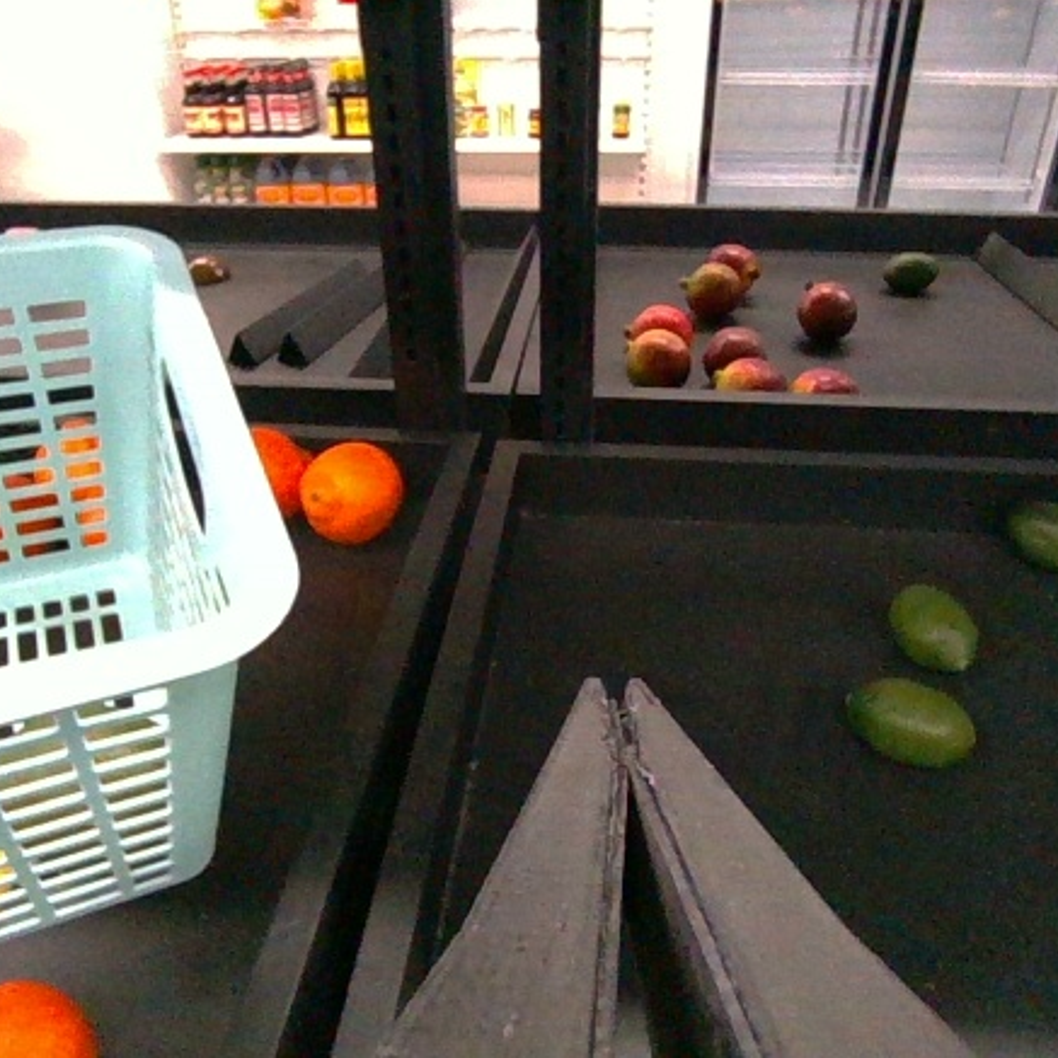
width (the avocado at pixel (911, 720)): 2.2 inches
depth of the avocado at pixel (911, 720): 25.8 inches
